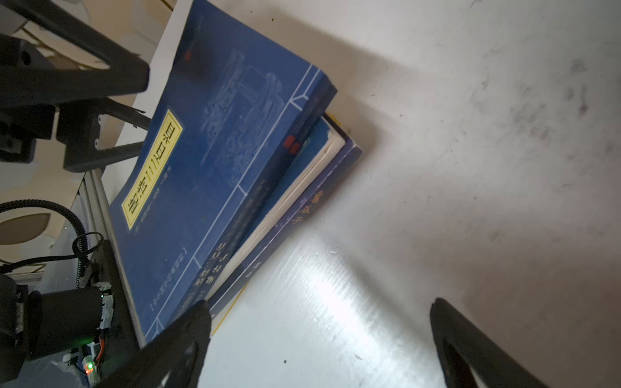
fingertips → the top navy book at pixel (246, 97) (m): 0.117
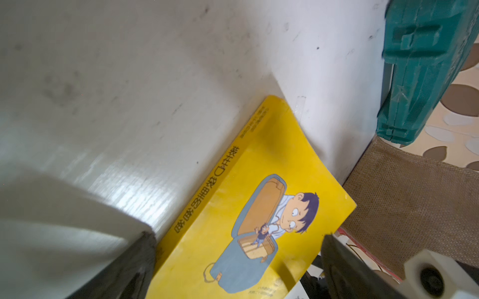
fingertips → the green plastic tool case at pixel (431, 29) (m): 0.243
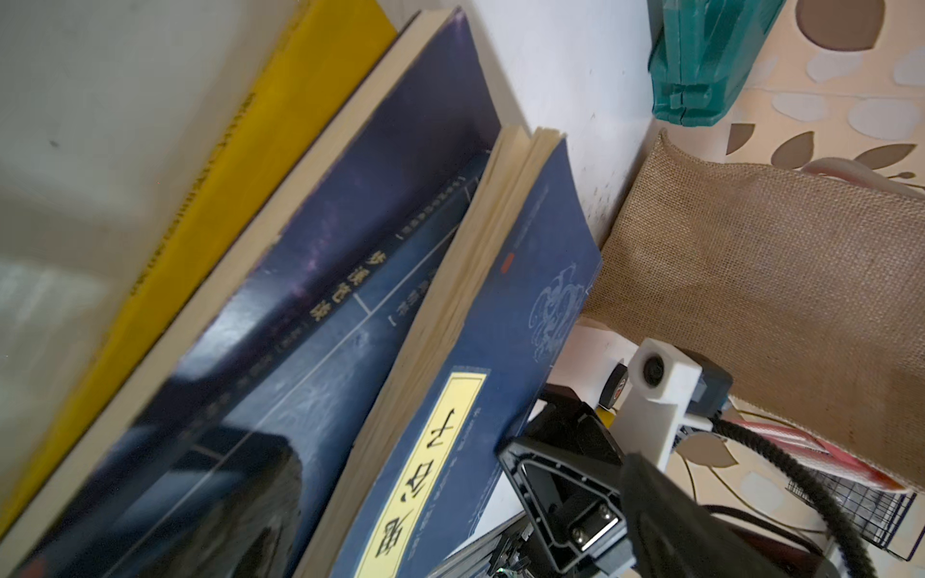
fingertips → the yellow title label (m): 0.057
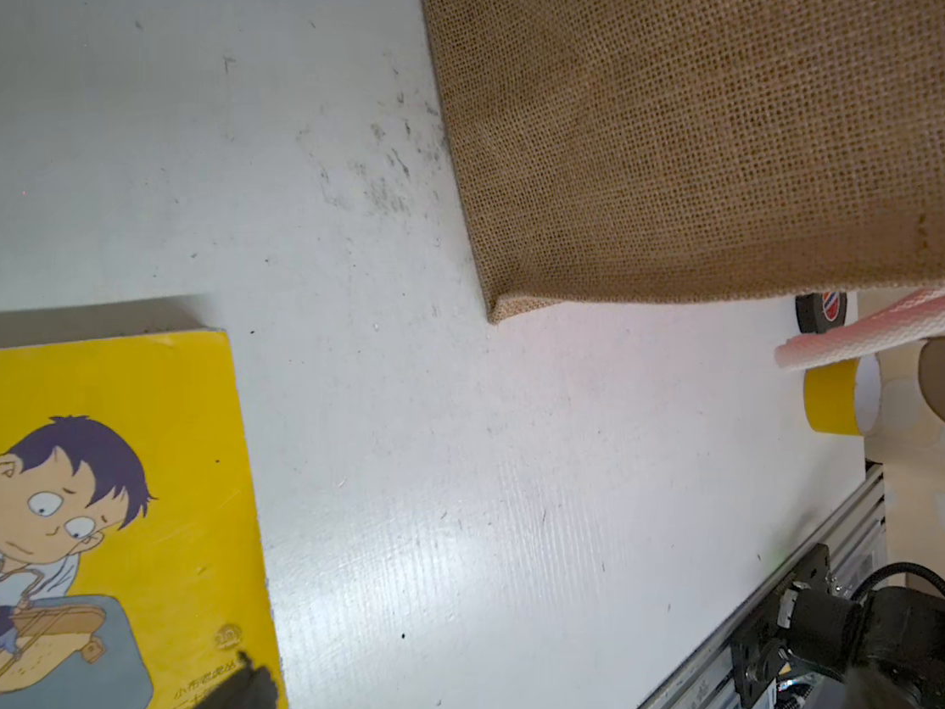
fingertips → the yellow book (m): 0.182
